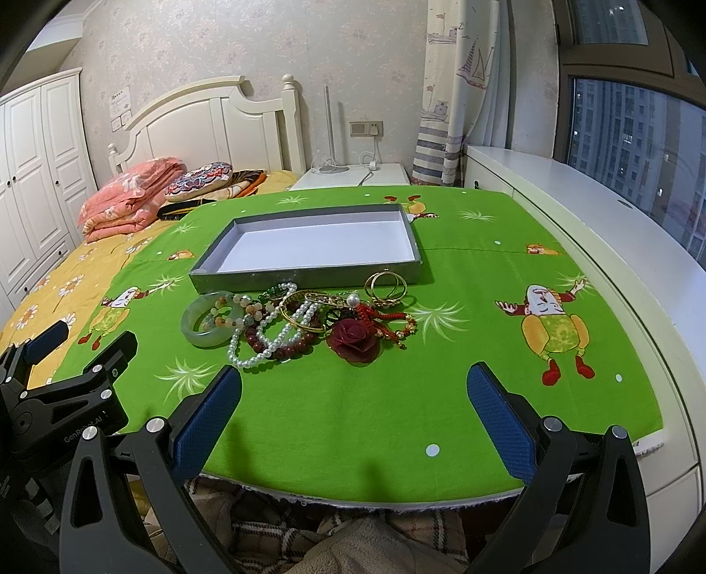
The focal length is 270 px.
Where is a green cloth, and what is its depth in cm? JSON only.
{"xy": [317, 425], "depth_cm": 19.3}
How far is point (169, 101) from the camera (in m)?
1.066
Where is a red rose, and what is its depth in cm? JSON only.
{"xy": [351, 341], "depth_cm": 23.2}
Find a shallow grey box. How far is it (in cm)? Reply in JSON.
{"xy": [320, 247], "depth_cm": 39.0}
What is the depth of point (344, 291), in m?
0.314
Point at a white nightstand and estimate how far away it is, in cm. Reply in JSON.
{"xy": [391, 174], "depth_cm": 118.3}
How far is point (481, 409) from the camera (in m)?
0.093
